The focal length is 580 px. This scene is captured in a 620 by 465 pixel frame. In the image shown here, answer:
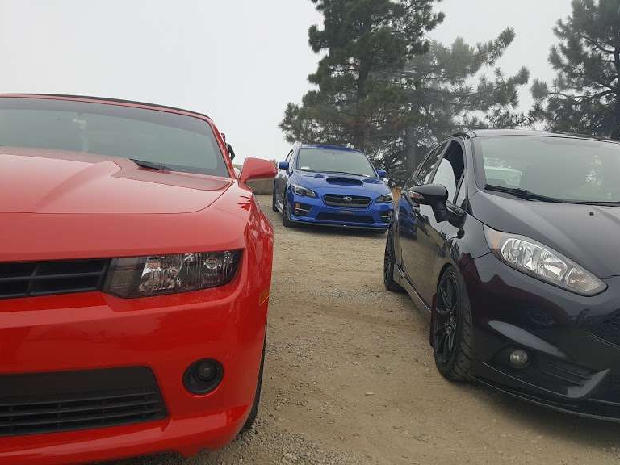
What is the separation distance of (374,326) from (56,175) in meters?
2.57

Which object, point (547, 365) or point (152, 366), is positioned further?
point (547, 365)

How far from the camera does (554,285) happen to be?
2.50 m

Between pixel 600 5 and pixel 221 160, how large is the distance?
26221 mm

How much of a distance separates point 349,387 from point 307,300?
5.51 feet

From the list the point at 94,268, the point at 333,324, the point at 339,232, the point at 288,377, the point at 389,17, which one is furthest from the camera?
the point at 389,17

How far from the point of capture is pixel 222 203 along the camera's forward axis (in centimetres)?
206

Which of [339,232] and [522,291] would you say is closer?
[522,291]

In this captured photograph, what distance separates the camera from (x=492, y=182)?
11.1ft

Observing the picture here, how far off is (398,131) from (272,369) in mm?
20449

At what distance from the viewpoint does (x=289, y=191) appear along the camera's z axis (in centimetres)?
915

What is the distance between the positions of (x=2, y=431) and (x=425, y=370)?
7.45 feet

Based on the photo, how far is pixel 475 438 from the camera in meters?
2.51

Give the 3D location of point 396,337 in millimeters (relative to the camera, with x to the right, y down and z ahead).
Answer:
(566, 688, 3807)

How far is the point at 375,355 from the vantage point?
3.45 meters

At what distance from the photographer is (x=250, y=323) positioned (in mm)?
1812

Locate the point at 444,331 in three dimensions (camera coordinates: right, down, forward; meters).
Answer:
(0.73, 0.54, 3.17)

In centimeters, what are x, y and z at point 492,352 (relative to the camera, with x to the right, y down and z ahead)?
(83, 54, 265)

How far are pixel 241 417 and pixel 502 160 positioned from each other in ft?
8.18

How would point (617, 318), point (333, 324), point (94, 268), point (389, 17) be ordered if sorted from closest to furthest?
point (94, 268), point (617, 318), point (333, 324), point (389, 17)

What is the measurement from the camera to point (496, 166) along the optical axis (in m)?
3.55

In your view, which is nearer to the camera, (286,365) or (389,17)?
(286,365)

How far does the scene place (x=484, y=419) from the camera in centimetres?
269
